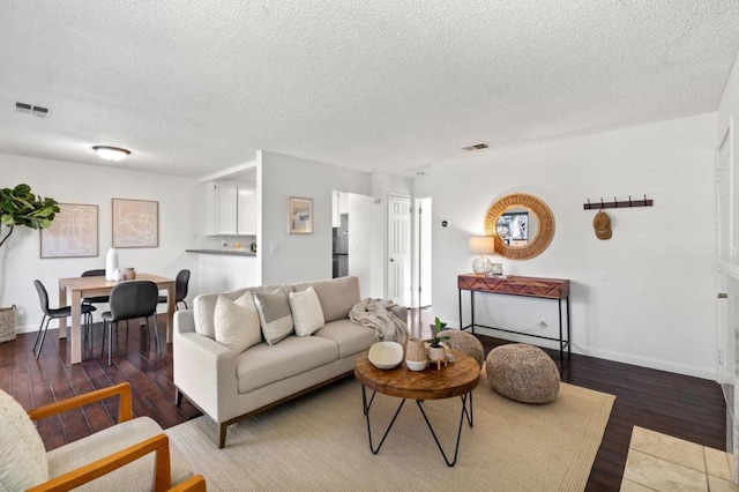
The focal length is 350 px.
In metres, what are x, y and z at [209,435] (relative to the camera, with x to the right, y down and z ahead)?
(-1.03, 1.23, 2.24)

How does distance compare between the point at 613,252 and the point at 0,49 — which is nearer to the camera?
the point at 0,49

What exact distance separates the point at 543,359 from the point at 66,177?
6.53 metres

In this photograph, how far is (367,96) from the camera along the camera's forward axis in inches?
109

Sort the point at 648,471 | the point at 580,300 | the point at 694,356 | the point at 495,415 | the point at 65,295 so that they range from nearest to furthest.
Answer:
the point at 648,471
the point at 495,415
the point at 694,356
the point at 580,300
the point at 65,295

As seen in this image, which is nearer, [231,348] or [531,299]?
[231,348]

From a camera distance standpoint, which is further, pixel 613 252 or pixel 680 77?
pixel 613 252

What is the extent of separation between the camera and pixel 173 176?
6.11 meters

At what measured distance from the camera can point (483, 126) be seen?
11.5 feet

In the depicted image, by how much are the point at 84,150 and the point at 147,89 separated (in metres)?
2.64

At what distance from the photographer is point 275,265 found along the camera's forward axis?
4.61 m

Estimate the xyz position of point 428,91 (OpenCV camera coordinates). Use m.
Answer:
(0.46, -1.19, 2.68)

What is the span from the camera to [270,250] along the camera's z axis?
4547 mm

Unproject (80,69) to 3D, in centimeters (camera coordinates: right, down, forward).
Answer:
(-194, -118, 232)

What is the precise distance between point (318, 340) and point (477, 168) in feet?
10.6

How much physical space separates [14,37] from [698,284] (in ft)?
17.8

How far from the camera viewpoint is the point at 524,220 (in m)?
4.27

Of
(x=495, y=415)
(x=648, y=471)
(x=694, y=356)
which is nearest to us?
(x=648, y=471)

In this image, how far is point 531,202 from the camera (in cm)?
421

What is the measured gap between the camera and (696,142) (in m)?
3.23

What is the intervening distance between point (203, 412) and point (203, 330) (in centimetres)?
56

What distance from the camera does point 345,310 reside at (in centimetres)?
349

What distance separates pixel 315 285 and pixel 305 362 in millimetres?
956
